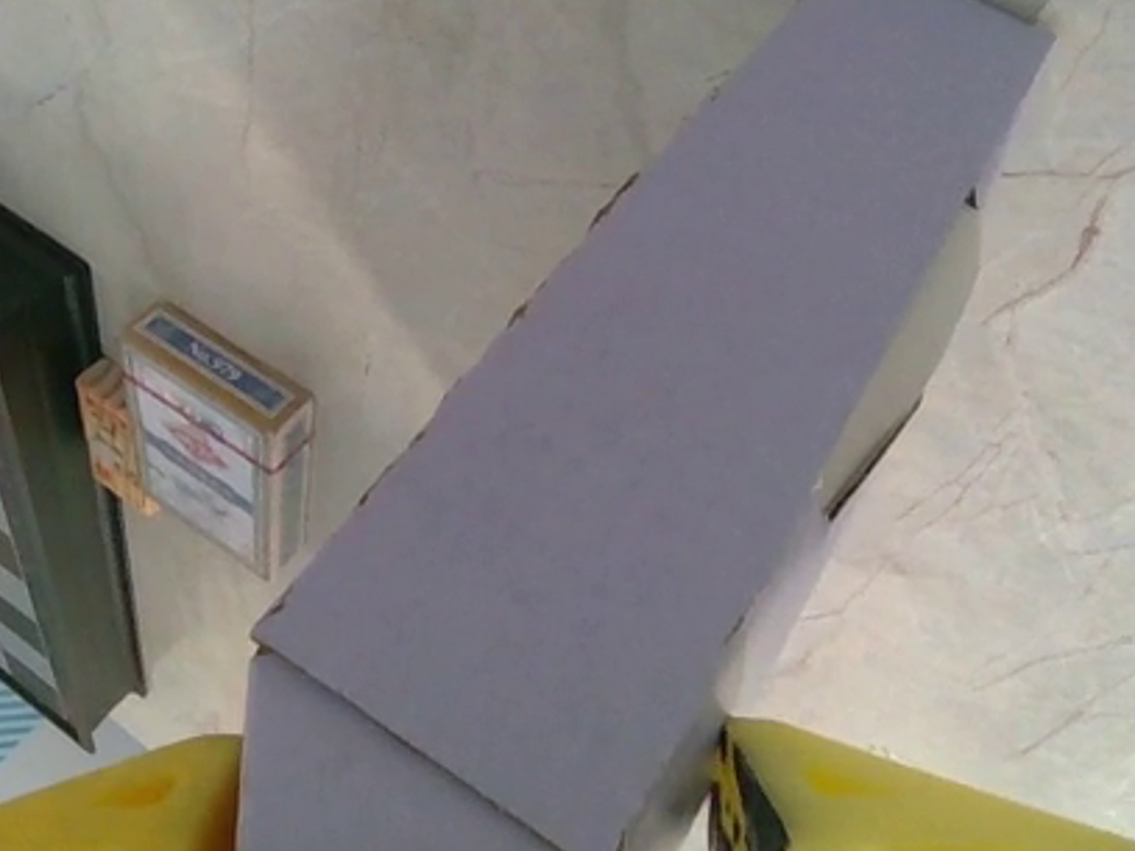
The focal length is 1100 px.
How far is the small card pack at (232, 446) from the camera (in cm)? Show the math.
Physical size ~ 6.9 cm
Opposite edges: (122, 366), (305, 499)
Size in the image = sqrt((305 - 122)**2 + (499 - 366)**2) = 226 px
Depth = focal length * physical size / size in the image = 1100 * 6.9 / 226 = 33.6 cm
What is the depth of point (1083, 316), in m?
0.170
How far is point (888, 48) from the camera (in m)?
0.140
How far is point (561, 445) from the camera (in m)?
0.096
